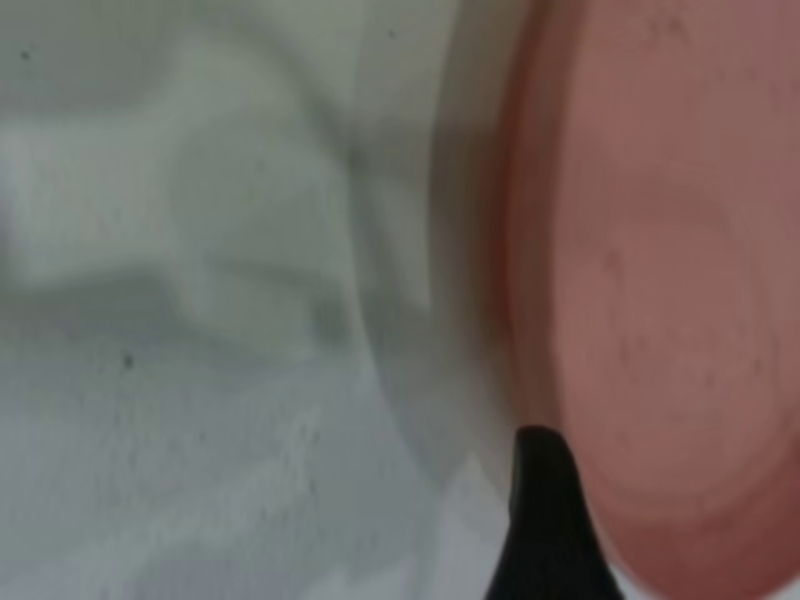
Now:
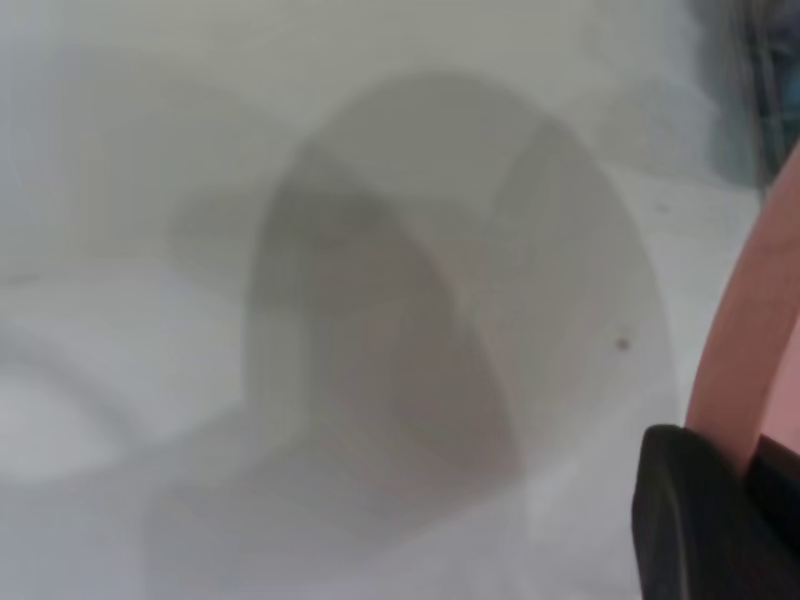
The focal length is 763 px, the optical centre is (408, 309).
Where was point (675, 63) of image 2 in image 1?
out of view
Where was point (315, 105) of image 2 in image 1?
out of view
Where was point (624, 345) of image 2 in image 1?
out of view
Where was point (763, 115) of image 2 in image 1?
out of view
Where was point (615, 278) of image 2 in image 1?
out of view
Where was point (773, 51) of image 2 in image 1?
out of view
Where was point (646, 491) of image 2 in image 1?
on the gripper
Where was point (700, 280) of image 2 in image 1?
out of view
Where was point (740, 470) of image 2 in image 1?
on the gripper
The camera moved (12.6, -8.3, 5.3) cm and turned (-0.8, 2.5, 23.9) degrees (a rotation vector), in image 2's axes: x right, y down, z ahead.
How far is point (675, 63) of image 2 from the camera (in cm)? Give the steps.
In image 1: out of view, so can't triangulate
Estimated depth ≈ 33.2 cm
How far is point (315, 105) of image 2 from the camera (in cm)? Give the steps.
In image 1: out of view, so can't triangulate
Estimated depth ≈ 20.0 cm
